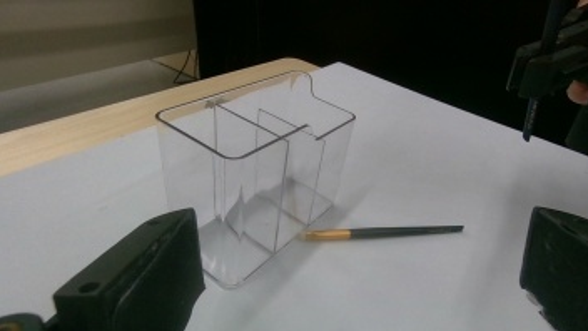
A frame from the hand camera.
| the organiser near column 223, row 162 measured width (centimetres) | 13 |
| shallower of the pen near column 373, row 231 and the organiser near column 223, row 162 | organiser |
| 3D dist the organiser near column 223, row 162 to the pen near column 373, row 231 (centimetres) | 15 |
